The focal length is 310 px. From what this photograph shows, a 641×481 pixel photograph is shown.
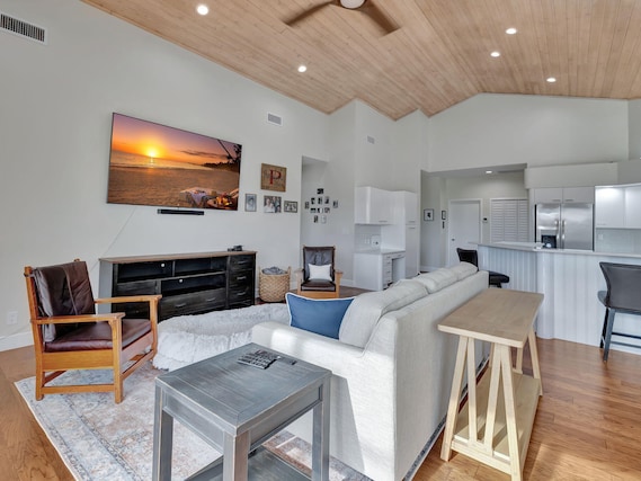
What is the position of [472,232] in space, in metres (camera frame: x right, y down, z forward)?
(4.11, -0.21, 8.41)

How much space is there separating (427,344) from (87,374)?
2708 mm

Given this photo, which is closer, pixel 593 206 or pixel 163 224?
pixel 163 224

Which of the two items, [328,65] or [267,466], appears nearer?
[267,466]

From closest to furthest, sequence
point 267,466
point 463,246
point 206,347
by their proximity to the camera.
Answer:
point 267,466 < point 206,347 < point 463,246

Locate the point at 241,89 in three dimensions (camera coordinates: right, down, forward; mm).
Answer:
(-1297, -2492, 5193)

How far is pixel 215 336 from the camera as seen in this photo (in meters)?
2.91

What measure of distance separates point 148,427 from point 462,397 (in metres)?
2.10

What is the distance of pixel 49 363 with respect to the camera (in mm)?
2219

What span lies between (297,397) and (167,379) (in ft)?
1.77

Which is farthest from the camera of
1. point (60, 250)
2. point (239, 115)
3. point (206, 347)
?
point (239, 115)

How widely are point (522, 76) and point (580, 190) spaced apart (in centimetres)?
228

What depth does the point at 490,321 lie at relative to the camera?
1.69m

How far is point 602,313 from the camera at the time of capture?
128 inches

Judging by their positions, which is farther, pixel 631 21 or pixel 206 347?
pixel 631 21

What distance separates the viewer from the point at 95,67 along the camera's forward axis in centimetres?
365

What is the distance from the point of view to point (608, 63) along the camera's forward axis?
4464 mm

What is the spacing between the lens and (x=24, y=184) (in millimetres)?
3204

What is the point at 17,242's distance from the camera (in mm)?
3191

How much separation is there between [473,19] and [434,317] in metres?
4.30

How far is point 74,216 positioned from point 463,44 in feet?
19.0

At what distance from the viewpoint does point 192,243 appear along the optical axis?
182 inches

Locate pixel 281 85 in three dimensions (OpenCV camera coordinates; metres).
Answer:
(-0.70, -2.76, 5.58)
